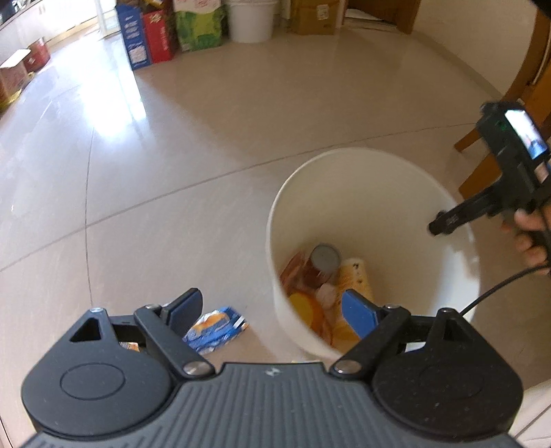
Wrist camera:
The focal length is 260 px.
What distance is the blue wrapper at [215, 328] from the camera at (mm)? 394 millimeters
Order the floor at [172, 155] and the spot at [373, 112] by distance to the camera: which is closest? the floor at [172, 155]
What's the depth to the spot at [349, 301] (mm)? 123 millimeters
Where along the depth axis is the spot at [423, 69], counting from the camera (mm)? 1096 millimeters
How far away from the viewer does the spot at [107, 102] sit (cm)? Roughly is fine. 76 centimeters
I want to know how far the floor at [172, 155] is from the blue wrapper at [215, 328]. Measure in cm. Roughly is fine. 45 centimeters
